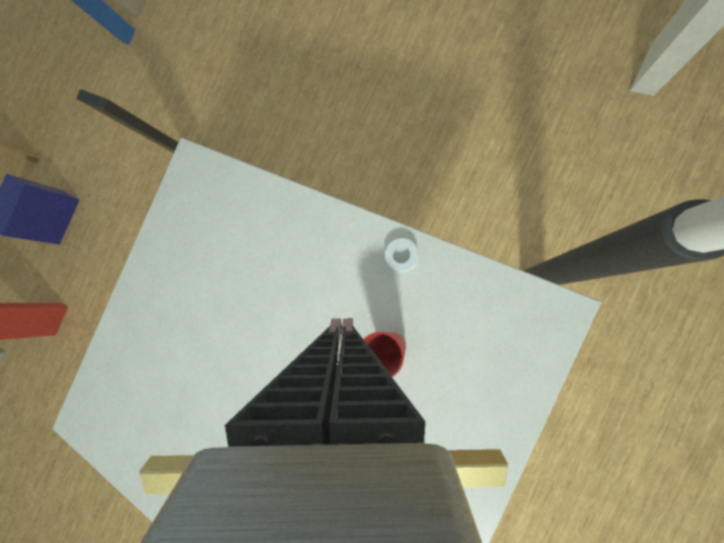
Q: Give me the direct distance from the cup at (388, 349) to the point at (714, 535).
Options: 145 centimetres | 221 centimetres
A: 145 centimetres
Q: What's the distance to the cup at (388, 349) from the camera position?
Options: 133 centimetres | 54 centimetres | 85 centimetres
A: 54 centimetres
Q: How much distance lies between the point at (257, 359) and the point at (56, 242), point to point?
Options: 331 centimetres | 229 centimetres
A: 229 centimetres
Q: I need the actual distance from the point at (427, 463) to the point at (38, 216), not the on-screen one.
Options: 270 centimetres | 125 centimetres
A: 270 centimetres
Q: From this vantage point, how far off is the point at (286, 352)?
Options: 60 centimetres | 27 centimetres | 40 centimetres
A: 60 centimetres
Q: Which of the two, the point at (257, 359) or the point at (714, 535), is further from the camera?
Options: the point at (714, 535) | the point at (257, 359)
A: the point at (714, 535)
